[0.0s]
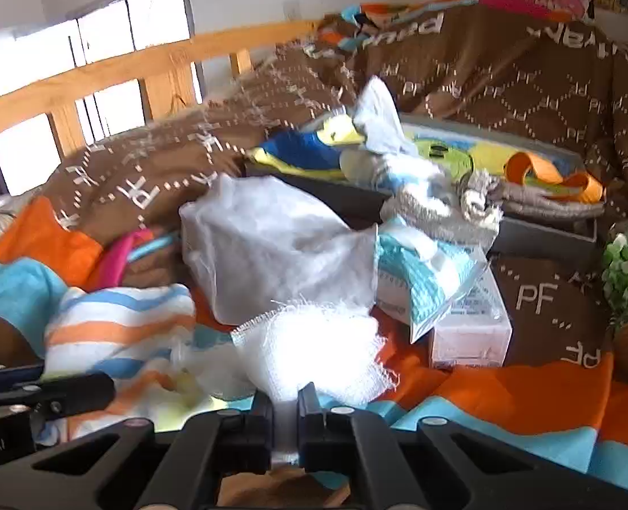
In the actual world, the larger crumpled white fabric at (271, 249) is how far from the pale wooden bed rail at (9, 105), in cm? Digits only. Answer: 46.1
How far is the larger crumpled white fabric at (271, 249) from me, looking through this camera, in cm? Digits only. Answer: 26.6
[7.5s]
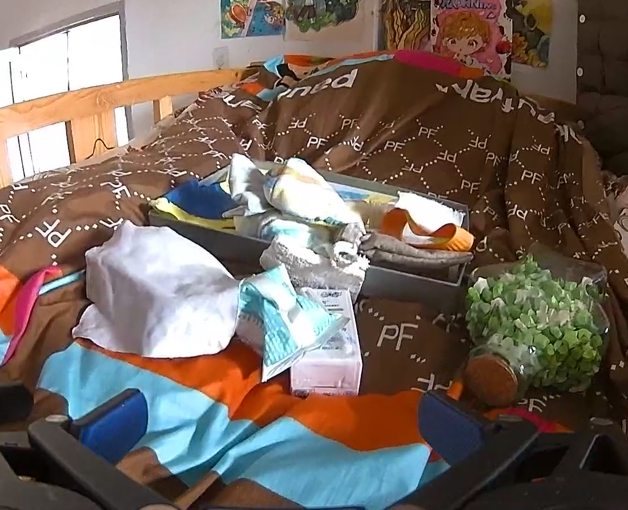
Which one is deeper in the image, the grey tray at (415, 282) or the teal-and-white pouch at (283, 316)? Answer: grey tray
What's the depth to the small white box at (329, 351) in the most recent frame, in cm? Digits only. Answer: 30.0
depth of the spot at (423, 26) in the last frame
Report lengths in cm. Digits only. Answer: 111.6
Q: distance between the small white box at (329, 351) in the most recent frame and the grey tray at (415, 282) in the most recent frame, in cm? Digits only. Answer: 12.3
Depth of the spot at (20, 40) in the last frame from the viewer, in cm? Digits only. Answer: 166.0
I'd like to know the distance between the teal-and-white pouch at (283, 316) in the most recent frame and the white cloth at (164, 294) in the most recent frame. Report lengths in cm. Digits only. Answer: 8.8
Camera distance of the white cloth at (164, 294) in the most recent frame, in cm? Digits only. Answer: 29.0
